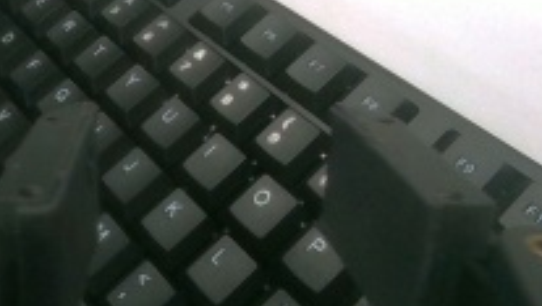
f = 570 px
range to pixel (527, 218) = 143 millimeters.
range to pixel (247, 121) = 163 millimeters.
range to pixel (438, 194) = 77 millimeters.
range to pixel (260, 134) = 160 millimeters.
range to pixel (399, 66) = 195 millimeters.
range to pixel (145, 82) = 172 millimeters.
